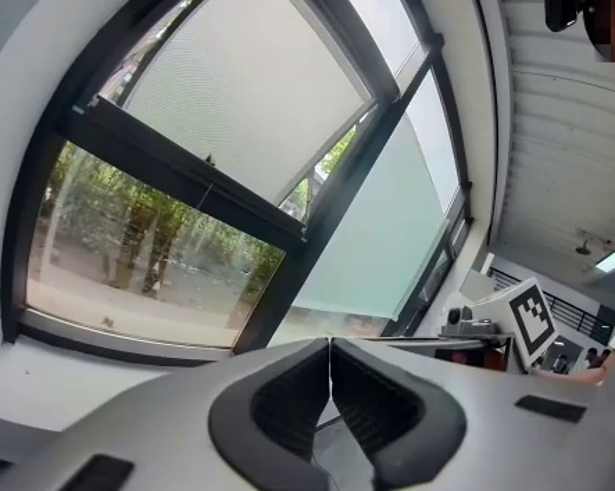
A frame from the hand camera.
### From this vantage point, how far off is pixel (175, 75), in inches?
Roughly 22.0 inches from the viewpoint.

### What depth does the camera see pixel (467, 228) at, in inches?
104.2 inches, roughly.

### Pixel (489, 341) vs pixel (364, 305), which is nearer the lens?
Pretty sure it's pixel (489, 341).

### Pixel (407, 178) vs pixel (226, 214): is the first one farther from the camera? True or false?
True.

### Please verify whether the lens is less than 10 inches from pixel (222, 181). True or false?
False.

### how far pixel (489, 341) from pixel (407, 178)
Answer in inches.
About 54.3 inches apart.

